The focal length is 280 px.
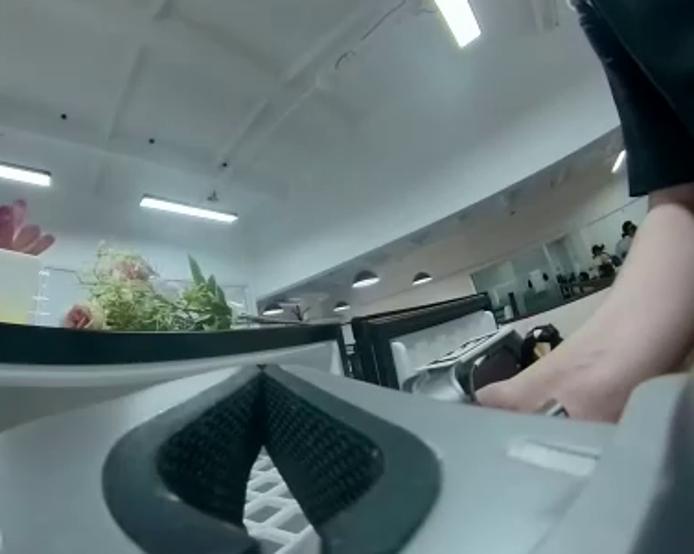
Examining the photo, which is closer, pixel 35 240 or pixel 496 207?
pixel 35 240

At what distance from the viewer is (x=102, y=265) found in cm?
17.8

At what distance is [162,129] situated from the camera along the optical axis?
2.651 m

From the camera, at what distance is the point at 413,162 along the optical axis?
12.432 feet

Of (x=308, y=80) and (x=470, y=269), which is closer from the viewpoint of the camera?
(x=308, y=80)

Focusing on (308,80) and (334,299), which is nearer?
(308,80)

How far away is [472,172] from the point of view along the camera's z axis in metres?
3.429

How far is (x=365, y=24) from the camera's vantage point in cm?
221.2

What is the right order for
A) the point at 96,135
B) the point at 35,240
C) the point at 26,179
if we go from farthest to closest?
the point at 96,135 > the point at 26,179 > the point at 35,240

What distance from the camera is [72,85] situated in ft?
5.030

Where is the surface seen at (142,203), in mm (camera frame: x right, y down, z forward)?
(-2280, -800, 2493)

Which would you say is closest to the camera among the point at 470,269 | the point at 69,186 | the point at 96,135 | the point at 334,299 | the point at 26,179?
the point at 26,179

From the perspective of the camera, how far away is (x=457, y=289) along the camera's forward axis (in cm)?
477.4

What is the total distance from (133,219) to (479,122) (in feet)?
17.591

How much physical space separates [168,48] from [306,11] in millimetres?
1431

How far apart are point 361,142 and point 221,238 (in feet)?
10.389

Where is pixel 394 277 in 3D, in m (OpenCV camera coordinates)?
(0.873, 0.007, 5.219)

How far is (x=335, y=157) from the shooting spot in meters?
4.366

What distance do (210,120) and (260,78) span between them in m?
0.873

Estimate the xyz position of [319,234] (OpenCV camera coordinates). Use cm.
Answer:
(-45.1, -71.1, 466.1)

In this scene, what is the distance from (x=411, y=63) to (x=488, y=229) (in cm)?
276.1

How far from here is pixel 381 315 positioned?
41.0cm

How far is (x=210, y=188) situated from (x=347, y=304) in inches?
133.63
